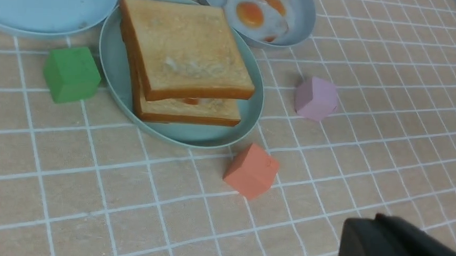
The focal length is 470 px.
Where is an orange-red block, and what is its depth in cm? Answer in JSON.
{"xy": [252, 170], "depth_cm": 45.0}
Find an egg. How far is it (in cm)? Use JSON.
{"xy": [252, 17], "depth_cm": 58.3}
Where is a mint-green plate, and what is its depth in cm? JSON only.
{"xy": [192, 135], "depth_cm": 47.6}
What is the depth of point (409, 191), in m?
0.592
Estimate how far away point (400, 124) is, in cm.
64.6
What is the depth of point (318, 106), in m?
0.546
